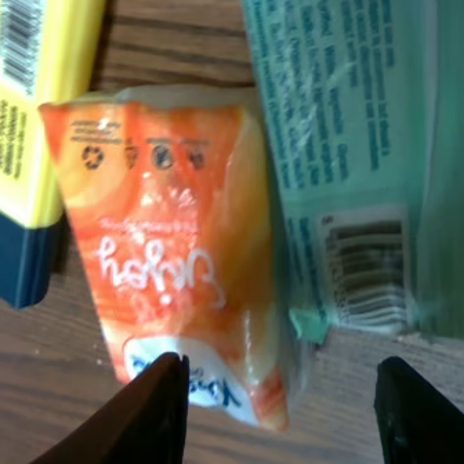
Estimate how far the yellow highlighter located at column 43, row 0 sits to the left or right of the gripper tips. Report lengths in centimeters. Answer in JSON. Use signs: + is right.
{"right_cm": -5.1}

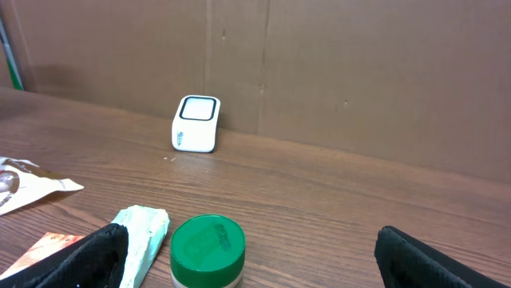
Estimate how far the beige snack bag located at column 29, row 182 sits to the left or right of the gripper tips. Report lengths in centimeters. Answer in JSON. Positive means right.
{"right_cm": -31.7}

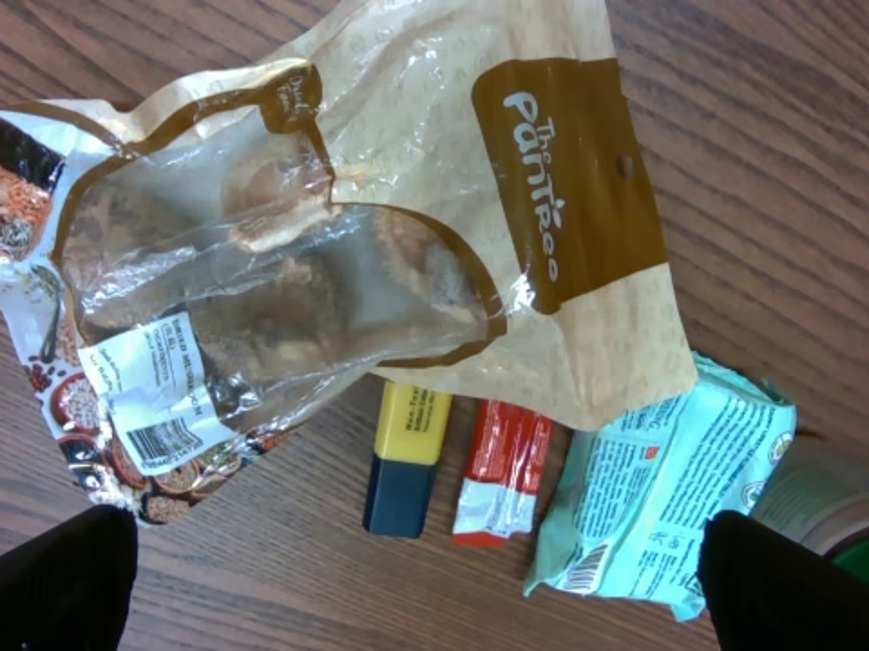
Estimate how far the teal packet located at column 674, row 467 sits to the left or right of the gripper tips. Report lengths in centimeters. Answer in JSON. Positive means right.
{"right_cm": 9.1}

